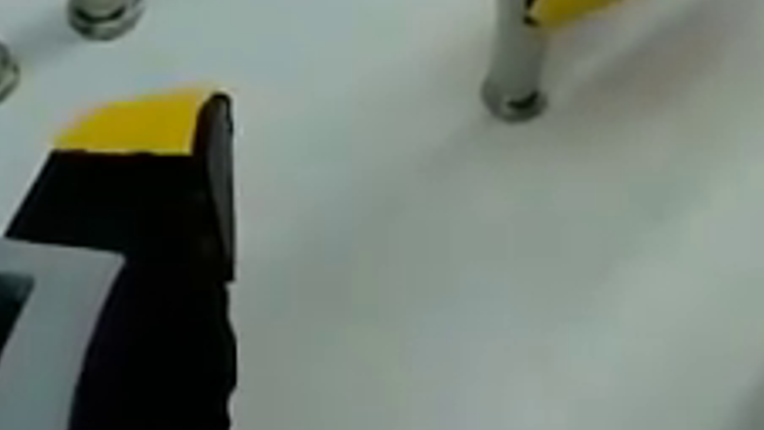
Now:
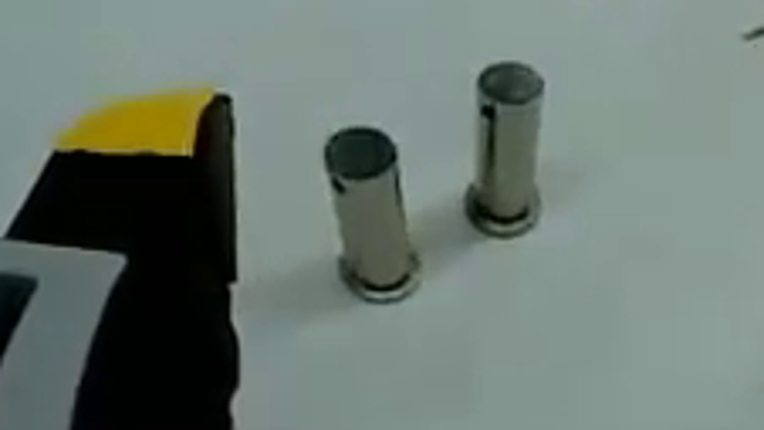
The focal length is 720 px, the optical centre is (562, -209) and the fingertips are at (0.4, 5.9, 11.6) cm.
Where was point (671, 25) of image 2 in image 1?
out of view
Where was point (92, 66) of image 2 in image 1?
out of view
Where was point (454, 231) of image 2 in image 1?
[56, 35]
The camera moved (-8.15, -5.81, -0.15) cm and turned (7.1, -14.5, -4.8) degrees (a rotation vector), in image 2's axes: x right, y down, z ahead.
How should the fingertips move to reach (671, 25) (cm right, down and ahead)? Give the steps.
In image 1: out of view, so can't triangulate
Depth by eye ≈ 32.4 cm
Right of the camera ≈ 5.1 cm
Down from the camera ≈ 11.0 cm
From the fingertips = (right, down, depth) − fingertips = (5.1, 11.0, 32.4) − (0.4, 5.9, 11.6) = (4.7, 5.1, 20.8) cm
Between the fingers? no
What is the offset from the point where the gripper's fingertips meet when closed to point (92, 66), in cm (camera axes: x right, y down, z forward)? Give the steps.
In image 1: out of view, so can't triangulate
Depth by eye ≈ 23.8 cm
Right of the camera ≈ -19.7 cm
Down from the camera ≈ 11.5 cm
From the fingertips = (right, down, depth) − fingertips = (-19.7, 11.5, 23.8) − (0.4, 5.9, 11.6) = (-20.1, 5.6, 12.2) cm
Between the fingers? no
